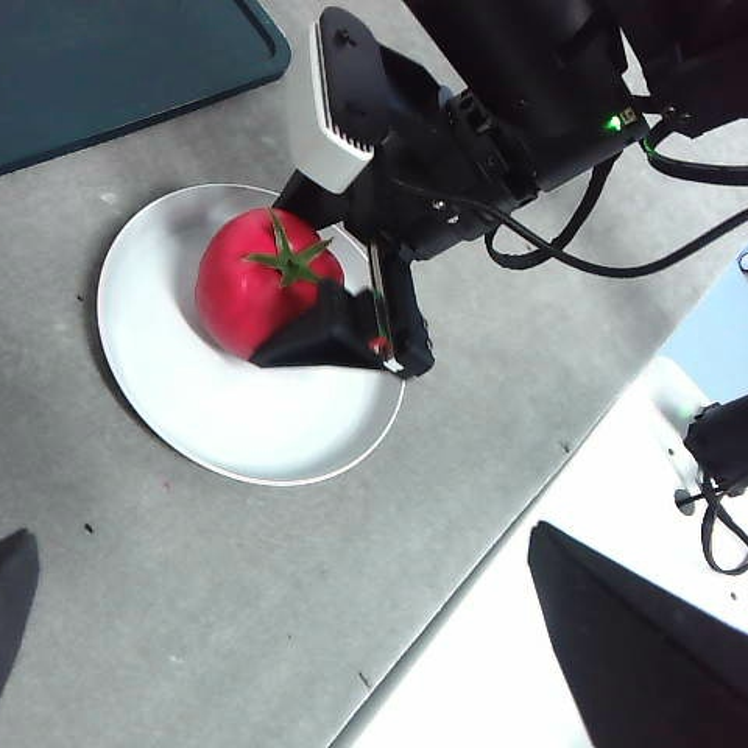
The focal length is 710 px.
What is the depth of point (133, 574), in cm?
33.8
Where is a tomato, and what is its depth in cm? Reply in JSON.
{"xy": [265, 261], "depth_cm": 34.1}
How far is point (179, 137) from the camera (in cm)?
45.2
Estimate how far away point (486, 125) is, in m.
0.289
